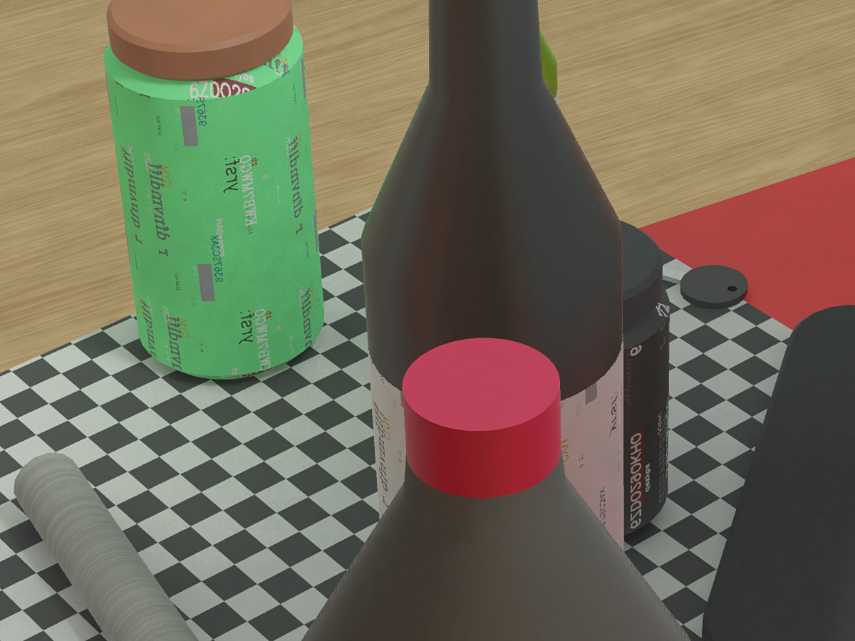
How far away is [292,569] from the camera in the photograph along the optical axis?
95.3 centimetres

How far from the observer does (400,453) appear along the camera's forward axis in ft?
2.621

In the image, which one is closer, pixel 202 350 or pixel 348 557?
pixel 348 557

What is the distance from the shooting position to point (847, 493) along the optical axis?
3.145ft

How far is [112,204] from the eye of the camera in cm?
277.1

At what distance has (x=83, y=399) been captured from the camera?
104.2 centimetres

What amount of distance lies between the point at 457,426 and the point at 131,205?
1.742 ft

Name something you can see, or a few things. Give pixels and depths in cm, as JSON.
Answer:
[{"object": "jar", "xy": [216, 181], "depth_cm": 99.1}]

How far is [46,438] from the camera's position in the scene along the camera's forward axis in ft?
3.356

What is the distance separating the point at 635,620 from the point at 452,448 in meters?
0.059

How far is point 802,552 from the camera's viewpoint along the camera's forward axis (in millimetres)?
933

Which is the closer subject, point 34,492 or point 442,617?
point 442,617

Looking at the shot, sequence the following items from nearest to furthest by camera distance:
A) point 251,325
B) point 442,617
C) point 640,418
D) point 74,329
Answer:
point 442,617, point 640,418, point 251,325, point 74,329

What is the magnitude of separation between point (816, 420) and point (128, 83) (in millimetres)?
281

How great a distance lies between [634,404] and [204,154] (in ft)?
0.614

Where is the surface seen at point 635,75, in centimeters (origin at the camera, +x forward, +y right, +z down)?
(294.2, 22.7, -26.7)

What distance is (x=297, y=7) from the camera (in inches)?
122.24

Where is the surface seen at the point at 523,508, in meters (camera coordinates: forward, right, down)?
(0.513, 0.018, 0.036)
